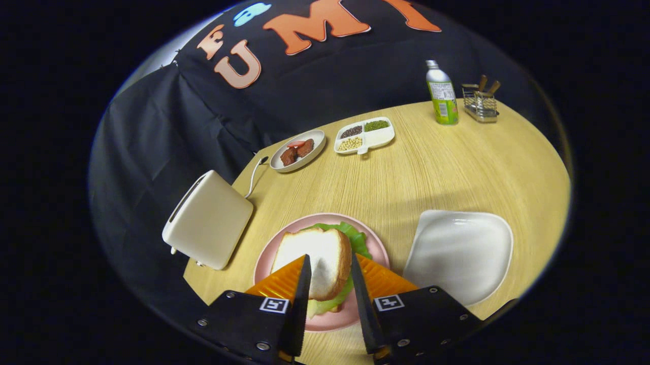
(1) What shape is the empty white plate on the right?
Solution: Roughly square with rounded corners
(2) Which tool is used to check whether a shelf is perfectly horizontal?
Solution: A spirit level
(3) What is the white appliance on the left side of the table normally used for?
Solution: It looks like a toaster, which is normally used for browning slices of bread.
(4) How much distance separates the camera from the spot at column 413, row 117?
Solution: From the look of it, the spot at column 413, row 117 is 39.2 centimetres from the camera.
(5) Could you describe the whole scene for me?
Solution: A two-fingered gripper reaches over a light wooden table towards a sandwich with lettuce on a pink plate. Around it are a white appliance, an empty white plate, a dish of food, a divided tray, a green and silver bottle and a small wire holder. Dark cloth hangs behind the table, with colorful letters on it.
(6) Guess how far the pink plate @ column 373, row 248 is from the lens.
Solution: The camera's distance to the pink plate @ column 373, row 248 comes out to 18.6 centimetres.
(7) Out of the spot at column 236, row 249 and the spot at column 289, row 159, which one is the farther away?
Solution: Ranking the spot at column 236, row 249 and the spot at column 289, row 159 by depth, the farther comes out as the spot at column 289, row 159.
